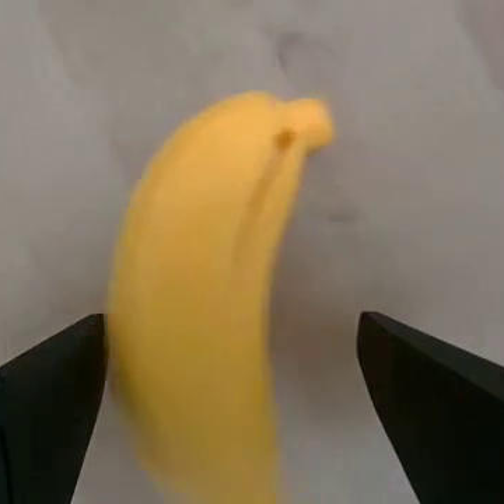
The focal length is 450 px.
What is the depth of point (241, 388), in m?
0.097
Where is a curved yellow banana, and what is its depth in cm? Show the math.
Pixel: (209, 209)
Endpoints: (113, 280), (268, 303)
Size in pixels = sqrt((268 - 113)**2 + (303 - 280)**2) = 157 px
True size ~ 3.4 cm
Depth = focal length * true size / size in pixels = 450 * 3.4 / 157 = 9.7 cm
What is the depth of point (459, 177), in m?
0.115
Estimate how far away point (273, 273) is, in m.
0.115
